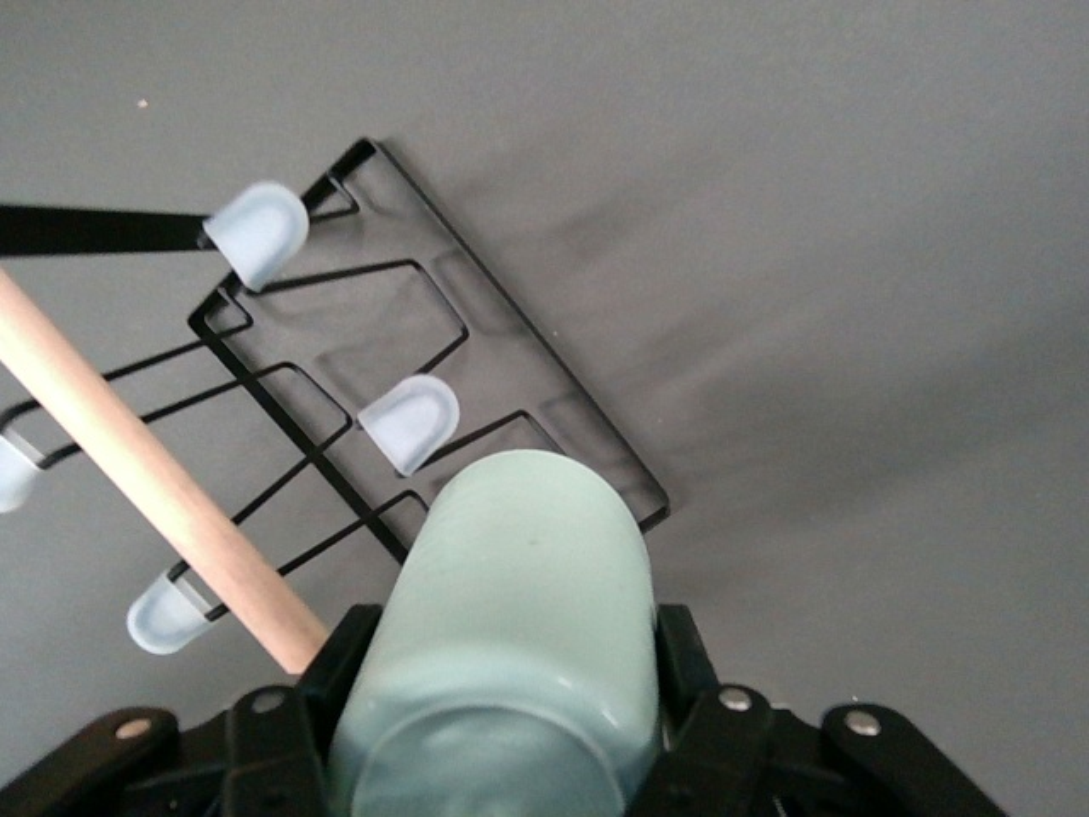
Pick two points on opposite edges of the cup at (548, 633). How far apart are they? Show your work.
Actual size: about 5.7 cm
Endpoints: (375, 633), (654, 633)
Size in pixels = 654 - 375 = 279 px
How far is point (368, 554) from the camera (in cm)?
35.2
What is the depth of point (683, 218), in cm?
29.8
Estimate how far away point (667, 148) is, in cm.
29.2
